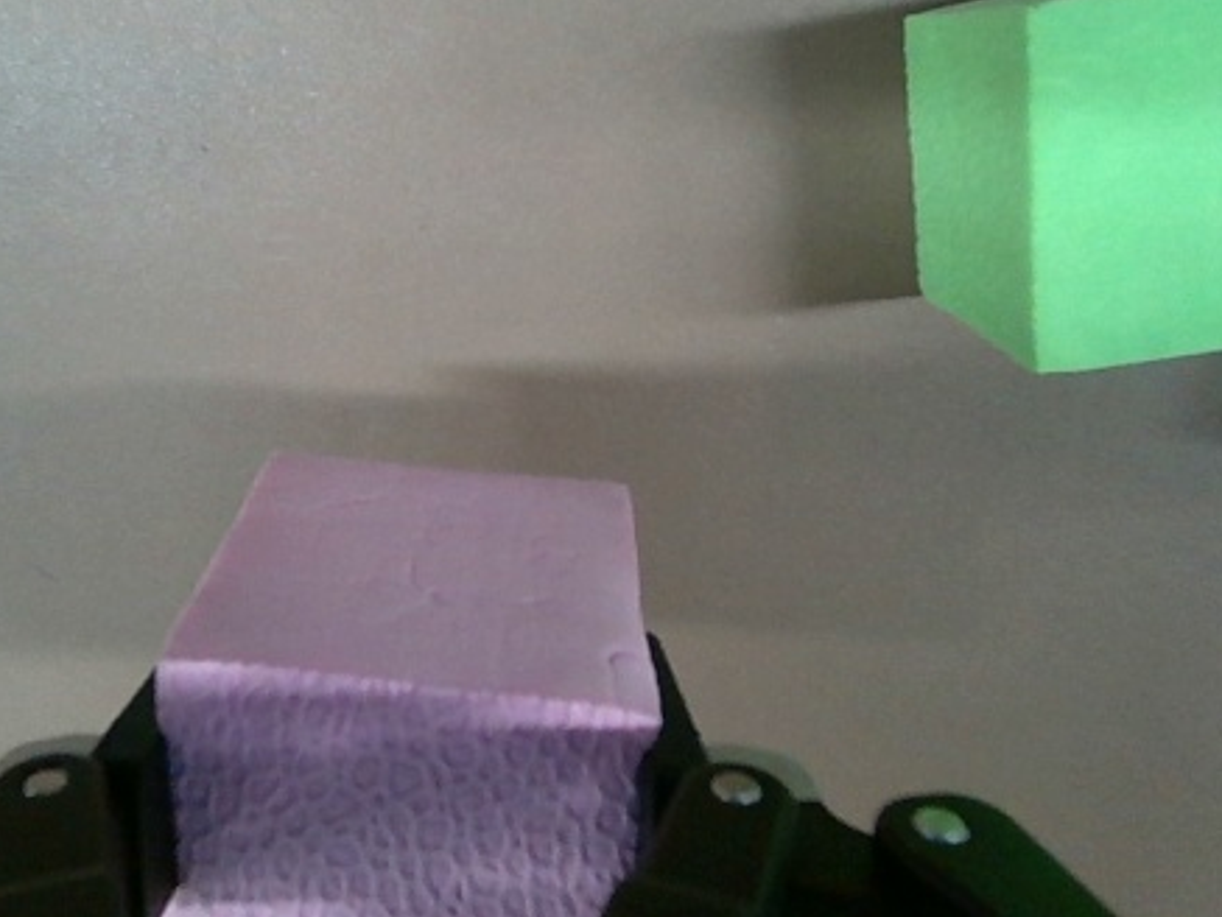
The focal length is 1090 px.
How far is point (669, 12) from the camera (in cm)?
22.0
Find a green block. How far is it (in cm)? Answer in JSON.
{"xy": [1145, 138], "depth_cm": 16.4}
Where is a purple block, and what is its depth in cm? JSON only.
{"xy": [406, 686], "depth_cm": 12.4}
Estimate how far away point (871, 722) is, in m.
0.26
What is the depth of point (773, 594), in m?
0.25
